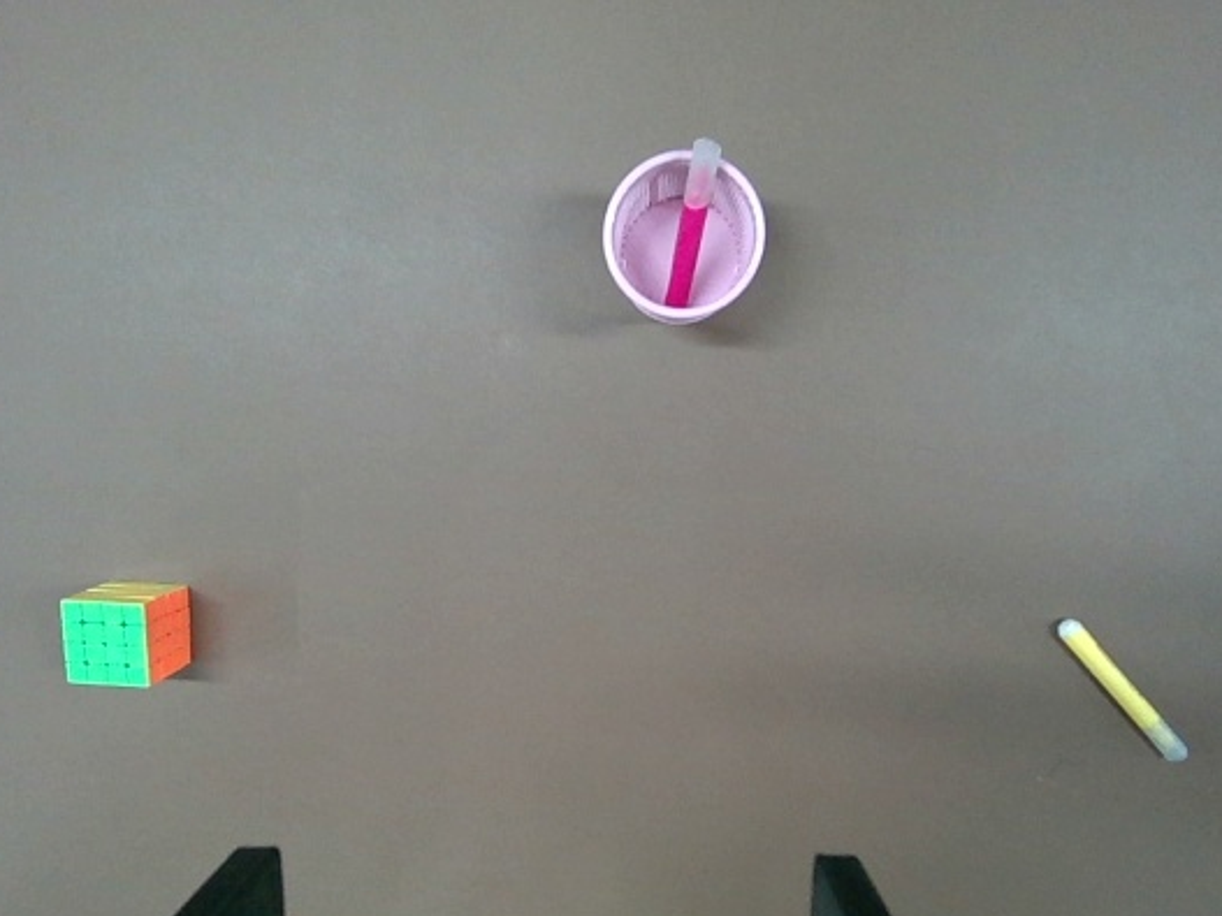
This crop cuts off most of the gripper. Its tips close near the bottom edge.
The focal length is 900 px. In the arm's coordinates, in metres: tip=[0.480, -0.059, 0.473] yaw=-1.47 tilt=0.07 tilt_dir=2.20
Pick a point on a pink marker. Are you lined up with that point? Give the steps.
Pink marker: at (703, 156)
Spot straight below the gripper: (634, 570)
Error right in the image ≈ 0.043 m
Error up in the image ≈ 0.240 m
Image right, in the arm's axes = (cos(yaw), sin(yaw)) = (cos(-1.47), sin(-1.47)) = (0.101, -0.995)
Image up, in the arm's axes = (-sin(yaw), cos(yaw)) = (0.995, 0.101)
Move = error right × image right + error up × image up = 0.043 × (0.101, -0.995) + 0.240 × (0.995, 0.101) = (0.243, -0.019) m
Target = tip + move = (0.480, -0.059) + (0.243, -0.019) = (0.723, -0.078) m
Length of the move = √(0.243² + (-0.019)²) = 0.244 m
Lined up (within 0.02 m)? 0.244 ≥ 0.02, so no
